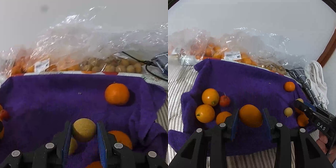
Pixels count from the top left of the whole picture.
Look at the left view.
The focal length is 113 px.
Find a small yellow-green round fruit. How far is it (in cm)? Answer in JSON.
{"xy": [84, 129], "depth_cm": 10.8}
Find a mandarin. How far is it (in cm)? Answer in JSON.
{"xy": [117, 93], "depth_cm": 17.2}
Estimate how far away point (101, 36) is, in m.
0.253
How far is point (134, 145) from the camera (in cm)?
12.9
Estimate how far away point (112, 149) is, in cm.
7.8
